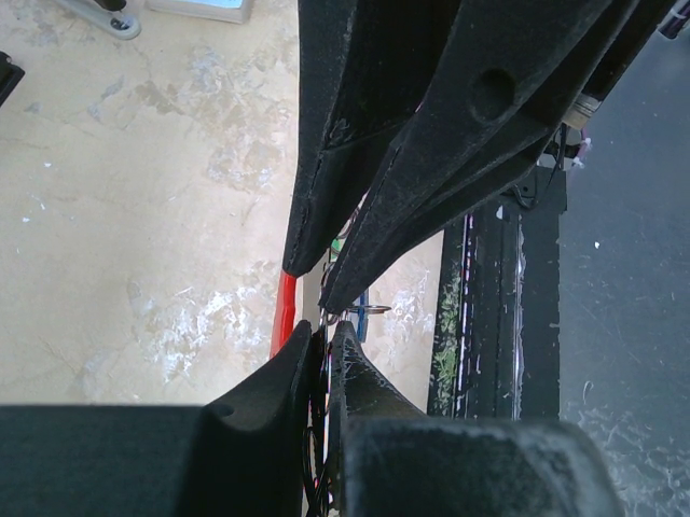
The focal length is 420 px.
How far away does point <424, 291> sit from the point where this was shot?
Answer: 48.4 centimeters
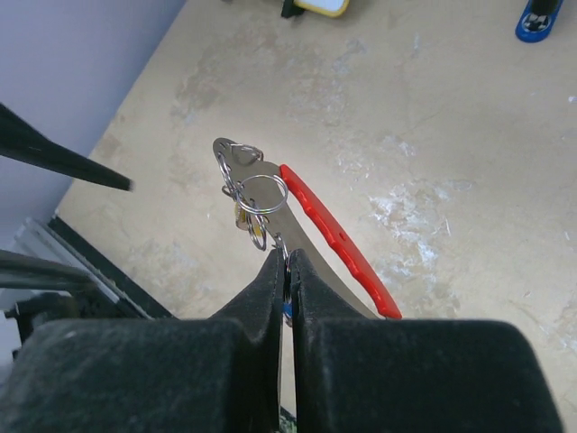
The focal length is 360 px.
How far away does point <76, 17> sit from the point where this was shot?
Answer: 53.1 centimeters
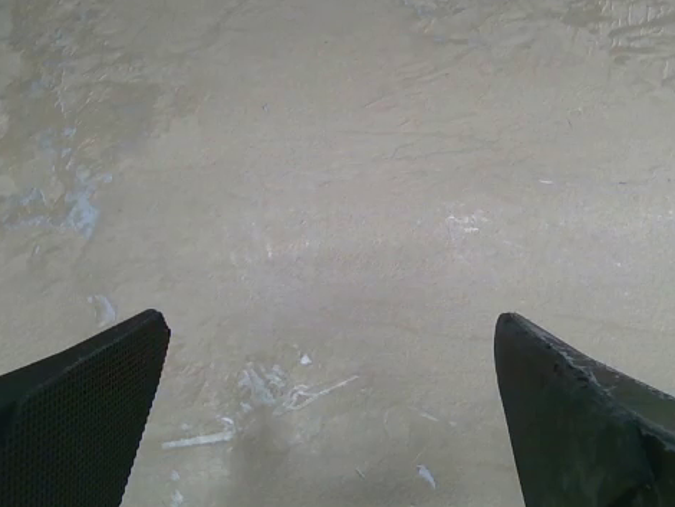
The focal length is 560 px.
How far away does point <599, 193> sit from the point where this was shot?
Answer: 22.5 centimeters
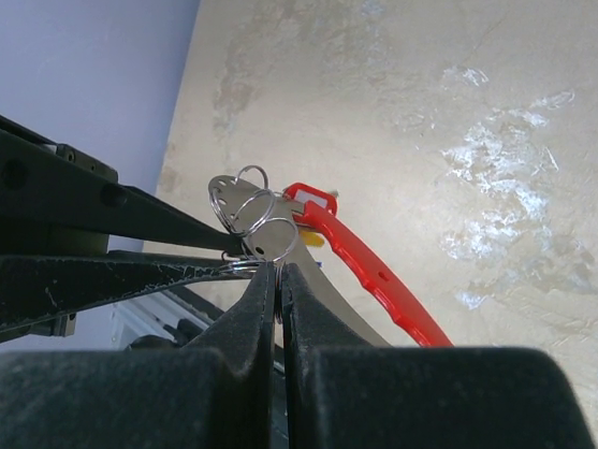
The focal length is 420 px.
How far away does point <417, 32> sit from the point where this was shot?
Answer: 45.0 centimeters
